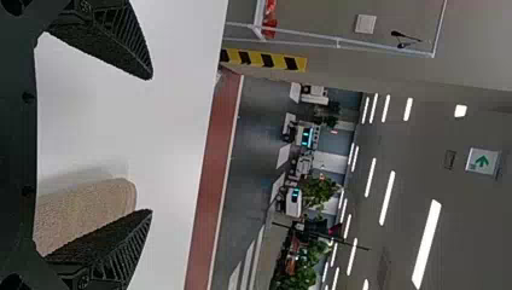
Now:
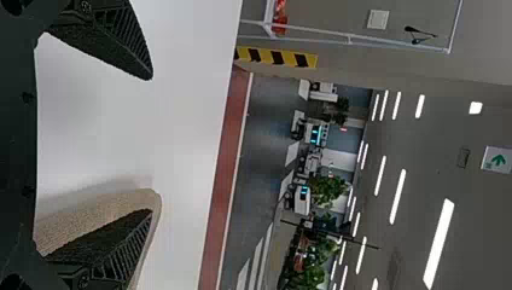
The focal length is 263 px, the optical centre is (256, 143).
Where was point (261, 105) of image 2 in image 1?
[252, 108]
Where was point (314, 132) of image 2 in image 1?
[305, 134]
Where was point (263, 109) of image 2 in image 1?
[254, 111]
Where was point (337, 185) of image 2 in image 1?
[328, 187]
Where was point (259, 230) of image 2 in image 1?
[250, 232]
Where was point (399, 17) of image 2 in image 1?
[385, 22]
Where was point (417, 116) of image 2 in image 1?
[405, 119]
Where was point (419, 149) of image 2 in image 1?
[408, 151]
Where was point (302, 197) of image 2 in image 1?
[293, 199]
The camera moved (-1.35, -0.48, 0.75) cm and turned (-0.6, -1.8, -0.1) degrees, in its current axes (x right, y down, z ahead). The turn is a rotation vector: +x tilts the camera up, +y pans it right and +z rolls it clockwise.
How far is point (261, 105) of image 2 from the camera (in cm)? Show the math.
In image 1: (252, 108)
Lens distortion: small
Corrected for the turn = (252, 108) rotated by (0.6, 1.8, 0.1) degrees = (260, 105)
Parallax in x = 260 − 261 = -1 px, too small to triangulate
Depth ≈ 373.4 cm
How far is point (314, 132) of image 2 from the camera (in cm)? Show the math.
In image 1: (305, 134)
Lens distortion: small
Corrected for the turn = (305, 134) rotated by (0.6, 1.8, 0.1) degrees = (314, 131)
Parallax in y = 131 − 132 = -1 px, too small to triangulate
Depth ≈ 691.3 cm
